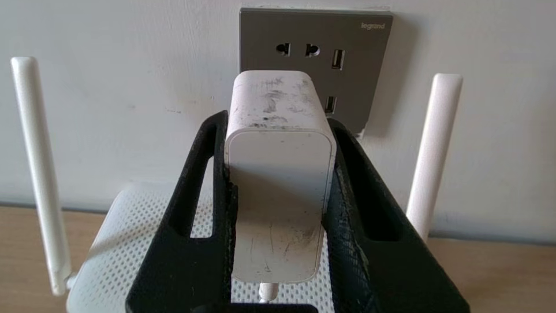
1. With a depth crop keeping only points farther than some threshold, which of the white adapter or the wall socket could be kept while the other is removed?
the wall socket
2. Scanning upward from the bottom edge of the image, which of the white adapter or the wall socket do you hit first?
the white adapter
